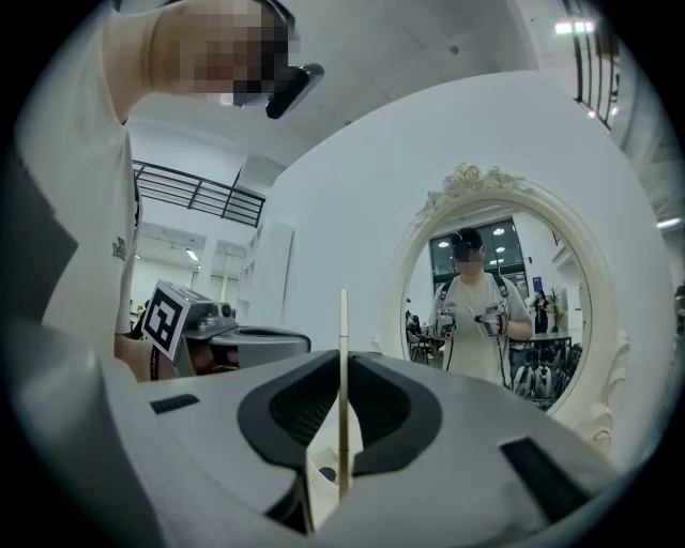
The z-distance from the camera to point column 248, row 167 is 11.6 feet.
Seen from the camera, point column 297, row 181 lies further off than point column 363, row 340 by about 3.7 feet.
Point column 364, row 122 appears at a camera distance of 2.7 feet.
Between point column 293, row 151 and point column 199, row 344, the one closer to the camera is point column 199, row 344.
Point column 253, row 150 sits 10.6 feet from the camera.
